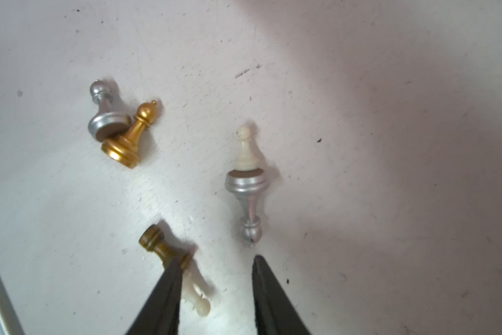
If a scanner bar swept this photo starting at its right side, which would it pass over later, the white pawn at (245,151) or the bronze rook at (160,243)?
a: the bronze rook b: the white pawn
=> a: the bronze rook
Does the right half of the photo contain more or less of the bronze rook at (160,243) than the left half?
a: less b: more
=> a: less
Sorting by position in the frame with the lowest in the image listed first, which of the bronze rook at (160,243) or the white pawn at (245,151) comes first?
a: the bronze rook b: the white pawn
=> a: the bronze rook
